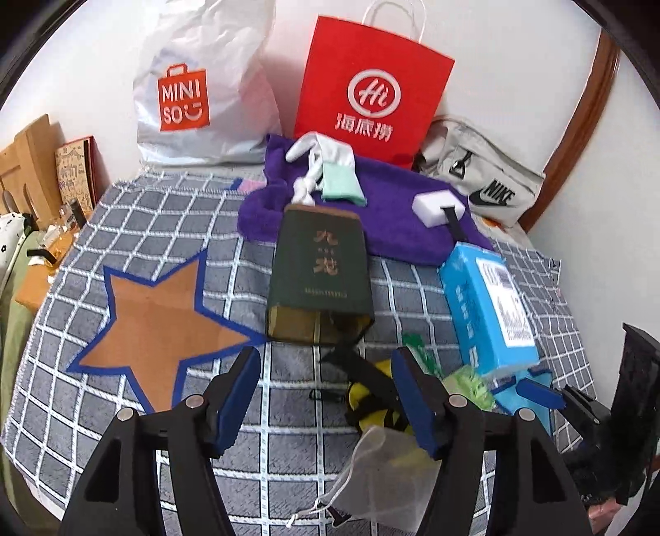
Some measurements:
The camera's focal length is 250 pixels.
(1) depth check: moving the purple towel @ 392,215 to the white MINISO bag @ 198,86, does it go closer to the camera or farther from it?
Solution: closer
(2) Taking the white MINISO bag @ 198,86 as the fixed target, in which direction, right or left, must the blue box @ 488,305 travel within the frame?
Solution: left
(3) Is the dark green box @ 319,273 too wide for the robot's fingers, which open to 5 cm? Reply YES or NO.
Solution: YES
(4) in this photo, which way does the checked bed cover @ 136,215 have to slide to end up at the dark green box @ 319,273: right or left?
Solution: right
